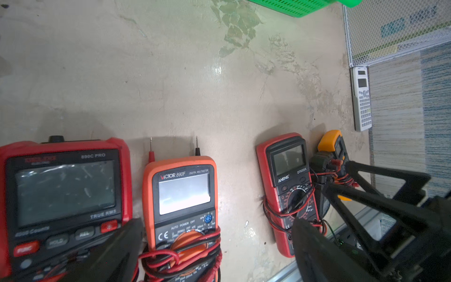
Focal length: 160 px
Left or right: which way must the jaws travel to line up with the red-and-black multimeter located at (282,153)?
Right

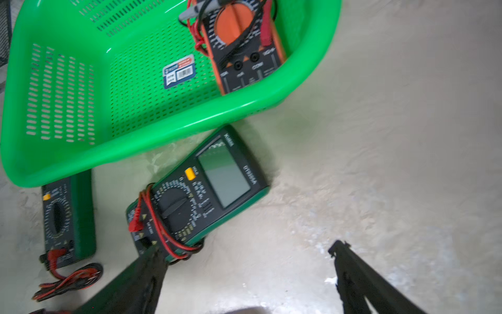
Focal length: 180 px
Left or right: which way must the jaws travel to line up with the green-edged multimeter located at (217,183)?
Left

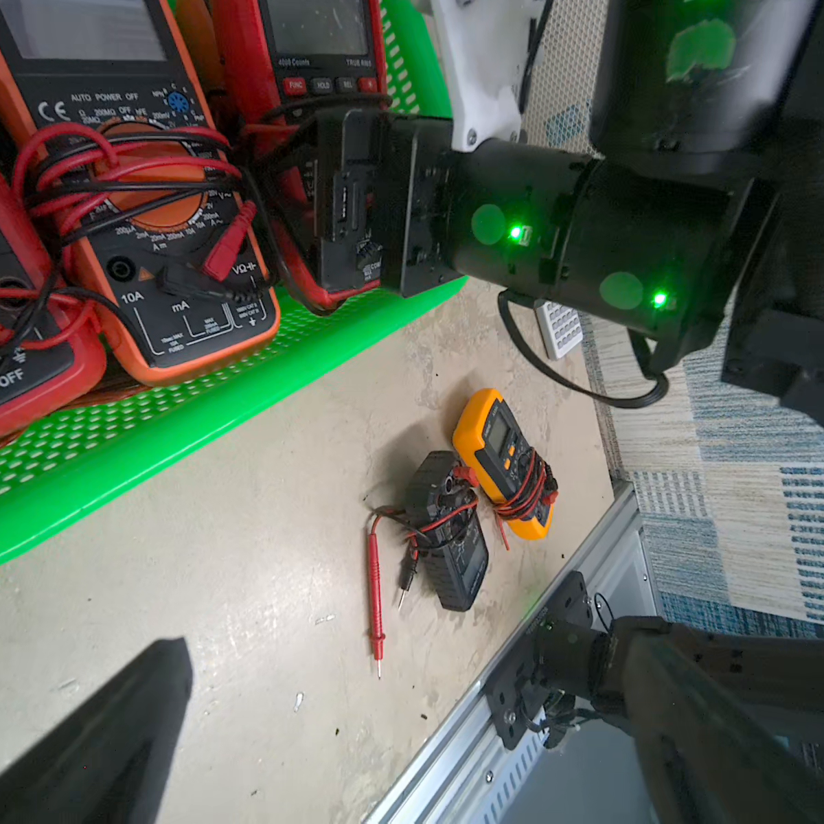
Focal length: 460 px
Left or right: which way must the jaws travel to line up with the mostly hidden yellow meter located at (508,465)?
Right

